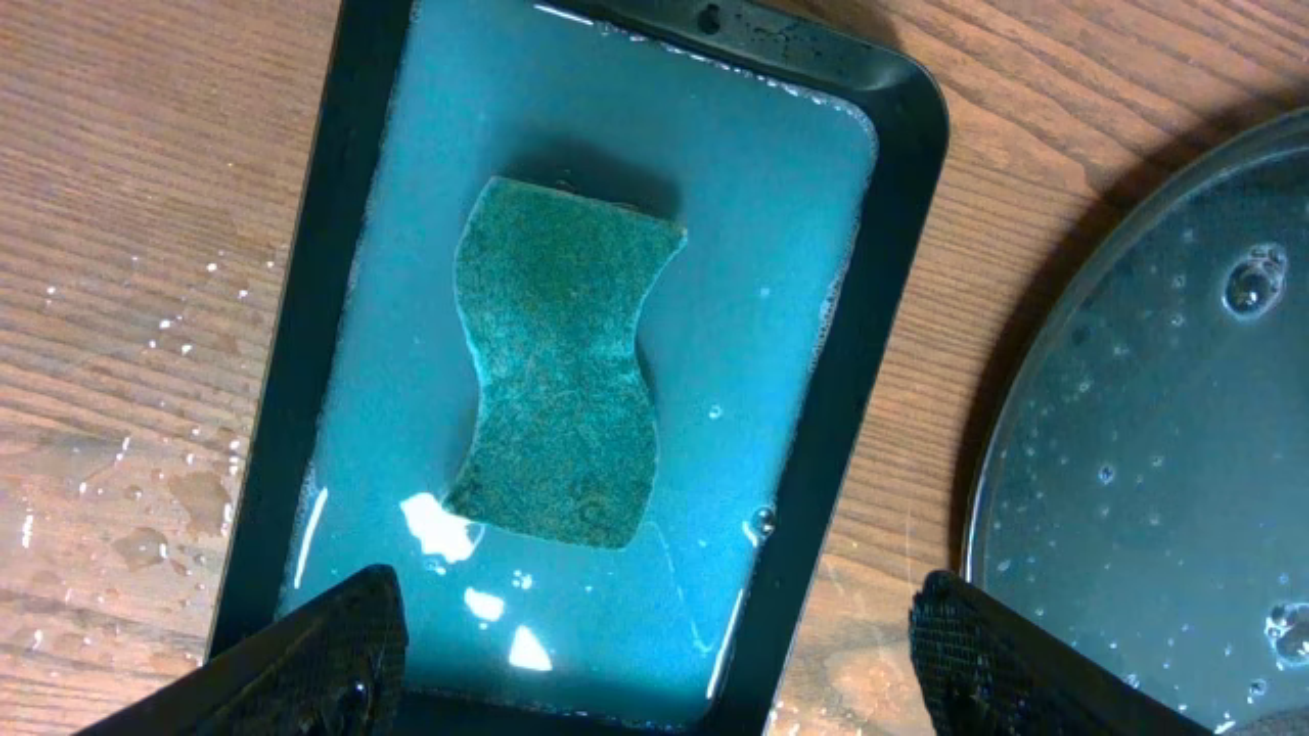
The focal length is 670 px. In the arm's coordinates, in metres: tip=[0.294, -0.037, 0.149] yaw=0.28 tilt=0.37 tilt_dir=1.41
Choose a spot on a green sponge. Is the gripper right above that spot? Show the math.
Green sponge: at (563, 358)
Where the gripper would land: (591, 421)
Offset right in the image ≈ -0.009 m
Offset up in the image ≈ 0.020 m
Image right, in the arm's axes = (cos(yaw), sin(yaw)) = (cos(0.28), sin(0.28)) = (0.961, 0.276)
Image up, in the arm's axes = (-sin(yaw), cos(yaw)) = (-0.276, 0.961)
Move = offset right × image right + offset up × image up = -0.009 × (0.961, 0.276) + 0.020 × (-0.276, 0.961) = (-0.014, 0.017) m
New position = tip + move = (0.294, -0.037) + (-0.014, 0.017) = (0.280, -0.020) m
Length of the move = √((-0.014)² + 0.017²) = 0.022 m
Lined up (within 0.02 m)? 0.022 ≥ 0.02, so no
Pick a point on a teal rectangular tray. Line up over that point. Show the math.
Teal rectangular tray: at (860, 244)
Where the gripper would land: (591, 421)
Offset right in the image ≈ 0.101 m
Offset up in the image ≈ 0.062 m
Image right, in the arm's axes = (cos(yaw), sin(yaw)) = (cos(0.28), sin(0.28)) = (0.961, 0.276)
Image up, in the arm's axes = (-sin(yaw), cos(yaw)) = (-0.276, 0.961)
Move = offset right × image right + offset up × image up = 0.101 × (0.961, 0.276) + 0.062 × (-0.276, 0.961) = (0.080, 0.087) m
New position = tip + move = (0.294, -0.037) + (0.080, 0.087) = (0.374, 0.050) m
Length of the move = √(0.080² + 0.087²) = 0.118 m
Already lined up (within 0.02 m)? 0.118 ≥ 0.02, so no
